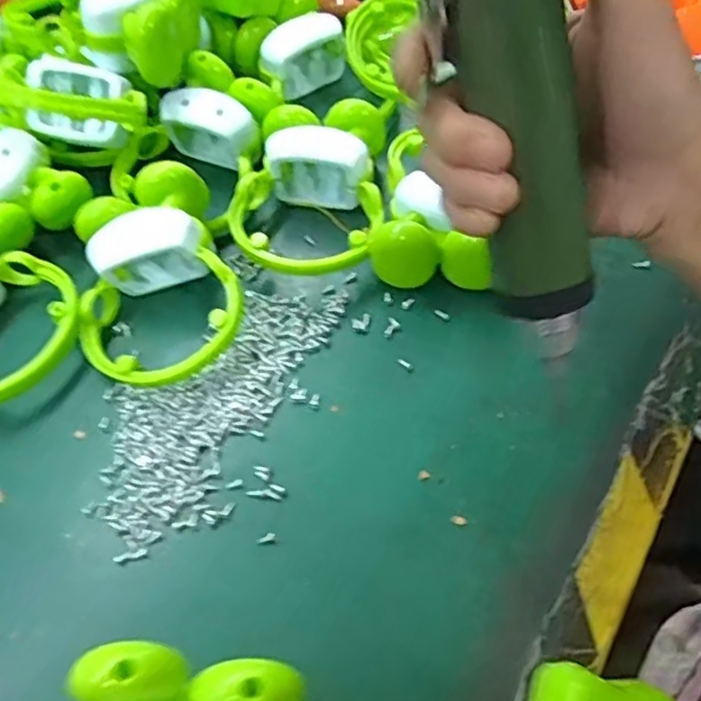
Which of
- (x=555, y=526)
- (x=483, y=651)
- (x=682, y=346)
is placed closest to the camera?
(x=483, y=651)

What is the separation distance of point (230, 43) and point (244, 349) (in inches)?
9.91

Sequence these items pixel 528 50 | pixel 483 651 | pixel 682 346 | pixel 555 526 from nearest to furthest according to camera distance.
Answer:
pixel 528 50 < pixel 483 651 < pixel 555 526 < pixel 682 346

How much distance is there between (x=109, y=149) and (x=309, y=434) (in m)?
0.243

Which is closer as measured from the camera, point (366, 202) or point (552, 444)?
point (552, 444)

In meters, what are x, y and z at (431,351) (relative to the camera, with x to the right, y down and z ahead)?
(0.048, 0.001, 0.406)

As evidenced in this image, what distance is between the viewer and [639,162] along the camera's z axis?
259 millimetres

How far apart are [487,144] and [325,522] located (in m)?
0.208

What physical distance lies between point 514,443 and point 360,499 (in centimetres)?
9.0

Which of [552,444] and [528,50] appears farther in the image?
[552,444]

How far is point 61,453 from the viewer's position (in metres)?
0.379

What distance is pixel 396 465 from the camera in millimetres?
371

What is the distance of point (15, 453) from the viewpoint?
0.381 metres

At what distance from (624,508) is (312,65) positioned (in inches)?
15.25

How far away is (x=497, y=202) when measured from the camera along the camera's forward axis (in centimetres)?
24.9

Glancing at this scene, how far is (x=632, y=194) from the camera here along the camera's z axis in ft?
0.881

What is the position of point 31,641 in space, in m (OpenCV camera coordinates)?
(-0.154, 0.141, 0.328)

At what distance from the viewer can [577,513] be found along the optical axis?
1.163ft

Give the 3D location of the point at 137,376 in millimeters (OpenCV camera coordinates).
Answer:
(-123, 15, 391)

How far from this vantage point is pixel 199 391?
0.393 meters

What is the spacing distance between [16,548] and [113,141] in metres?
0.261

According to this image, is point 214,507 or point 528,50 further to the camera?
point 214,507

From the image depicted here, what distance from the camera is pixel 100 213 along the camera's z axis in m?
0.413
